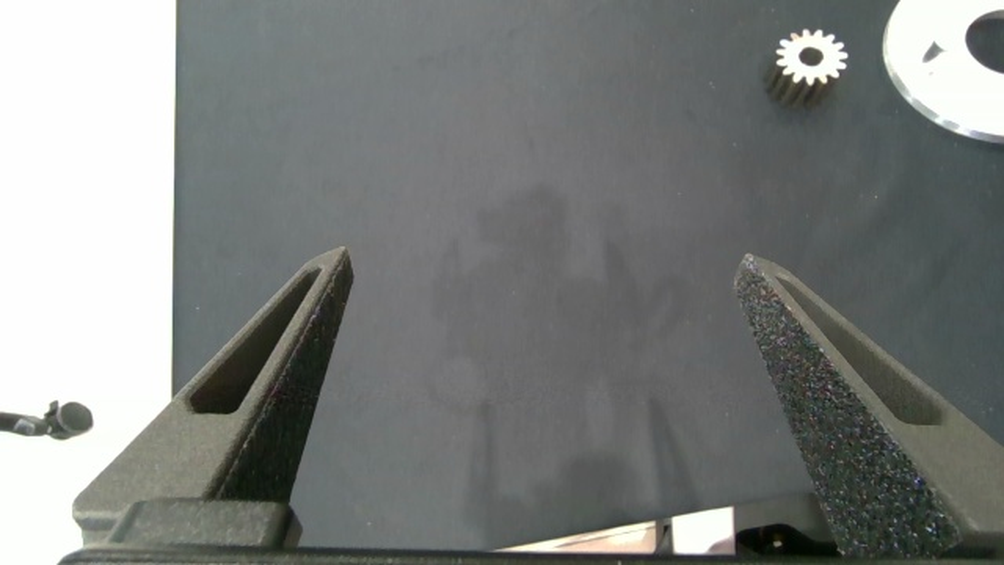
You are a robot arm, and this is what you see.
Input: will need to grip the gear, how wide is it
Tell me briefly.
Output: That'd be about 3.7 centimeters.
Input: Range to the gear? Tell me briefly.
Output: That's 32.9 centimeters.
